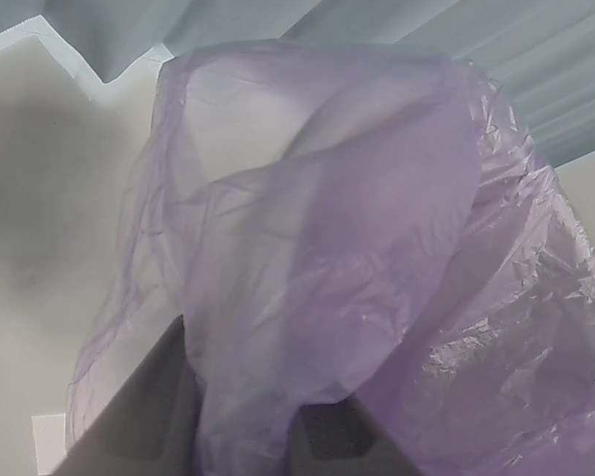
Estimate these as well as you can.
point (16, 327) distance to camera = 38.9 centimeters.
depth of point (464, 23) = 62.5 centimeters.
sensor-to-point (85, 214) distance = 46.7 centimeters.
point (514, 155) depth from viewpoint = 16.3 centimeters.
